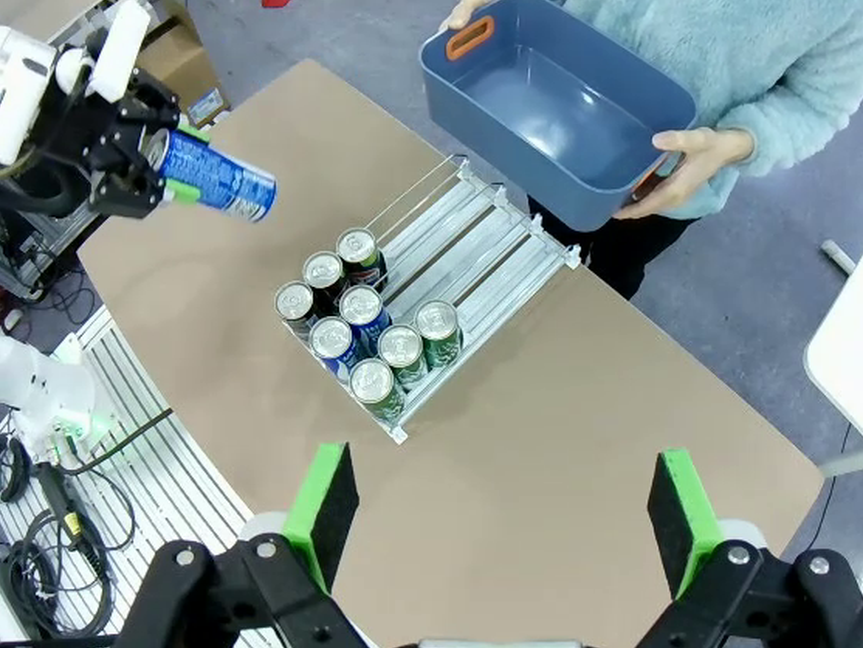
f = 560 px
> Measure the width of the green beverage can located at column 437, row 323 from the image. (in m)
0.045 m wide.
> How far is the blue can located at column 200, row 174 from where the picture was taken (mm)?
Looks like 436 mm.
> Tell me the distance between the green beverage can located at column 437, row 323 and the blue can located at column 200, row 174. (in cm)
I'd say 31.5 cm.
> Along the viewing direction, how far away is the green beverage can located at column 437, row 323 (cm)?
It's about 64.5 cm away.
